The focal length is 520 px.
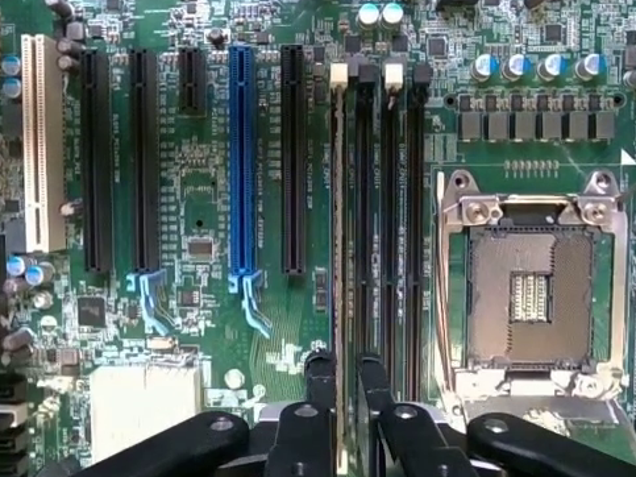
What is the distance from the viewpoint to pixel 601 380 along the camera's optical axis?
21.3 centimetres

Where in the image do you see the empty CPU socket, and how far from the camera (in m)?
(536,295), 0.212 m

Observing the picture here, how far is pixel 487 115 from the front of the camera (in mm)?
203

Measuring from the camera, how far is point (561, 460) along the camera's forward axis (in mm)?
91

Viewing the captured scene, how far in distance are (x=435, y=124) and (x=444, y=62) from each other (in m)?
0.025

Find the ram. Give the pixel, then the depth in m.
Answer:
(335, 243), 0.211 m

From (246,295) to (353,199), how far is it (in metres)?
0.057

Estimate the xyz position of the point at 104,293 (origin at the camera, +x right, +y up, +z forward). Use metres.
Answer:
(-0.090, -0.023, 0.217)

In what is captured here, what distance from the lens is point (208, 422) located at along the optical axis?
0.337 ft

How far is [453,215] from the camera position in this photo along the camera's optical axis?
20.9 cm

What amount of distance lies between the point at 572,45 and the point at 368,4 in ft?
0.273

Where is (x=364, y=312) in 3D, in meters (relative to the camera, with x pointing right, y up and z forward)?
(0.019, -0.030, 0.213)

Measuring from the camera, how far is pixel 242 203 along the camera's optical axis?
8.17 inches

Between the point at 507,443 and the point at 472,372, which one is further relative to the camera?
the point at 472,372

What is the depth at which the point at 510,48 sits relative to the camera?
8.11 inches

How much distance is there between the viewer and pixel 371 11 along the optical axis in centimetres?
19.8

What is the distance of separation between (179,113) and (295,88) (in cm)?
5.0

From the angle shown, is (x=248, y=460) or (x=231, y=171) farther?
(x=231, y=171)
